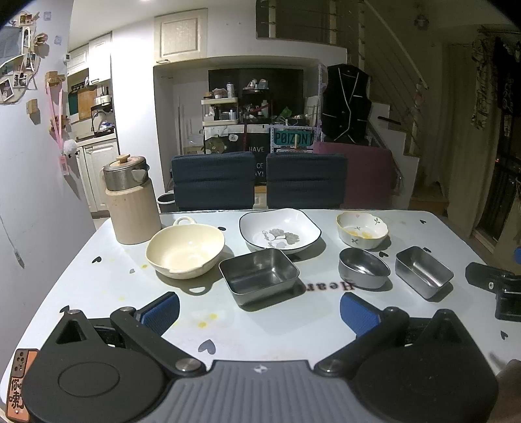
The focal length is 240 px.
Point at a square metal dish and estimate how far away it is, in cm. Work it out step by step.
Location: (259, 274)
Edges: (227, 284), (294, 264)
Size in the image = √((294 − 227)² + (284 − 264)²) = 70 px
Actual size ≈ 14.3 cm
Distance = focal length × actual size / size in the image = 240 × 14.3 / 70 = 49.0 cm
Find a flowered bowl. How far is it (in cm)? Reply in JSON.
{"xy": [362, 229], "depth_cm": 68.0}
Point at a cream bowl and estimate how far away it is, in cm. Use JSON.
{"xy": [185, 251], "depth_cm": 59.7}
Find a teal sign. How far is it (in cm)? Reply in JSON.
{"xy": [291, 138], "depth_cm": 208.1}
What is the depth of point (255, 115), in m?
2.093
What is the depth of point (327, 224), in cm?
71.8
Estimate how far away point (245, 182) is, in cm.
110.5
